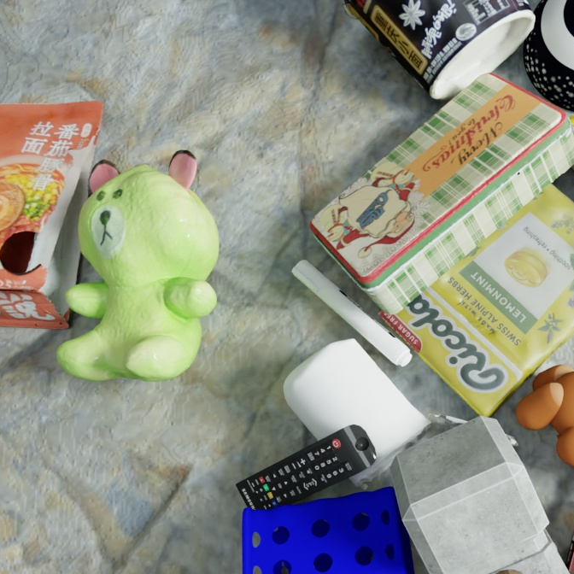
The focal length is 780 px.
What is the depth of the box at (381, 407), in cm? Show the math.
Edge pixels: (320, 348), (405, 447)
True size ≈ 10.1 cm
Size in the image = √((405 - 320)² + (447 - 348)²) = 130 px
Distance from the camera = focal length × true size / size in the image = 780 × 10.1 / 130 = 60.6 cm
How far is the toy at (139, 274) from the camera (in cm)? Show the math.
Edge pixels: (177, 152), (144, 380)
True size ≈ 19.5 cm
Size in the image = √((177 - 144)² + (380 - 152)²) = 230 px
Distance from the camera = focal length × true size / size in the image = 780 × 19.5 / 230 = 66.1 cm
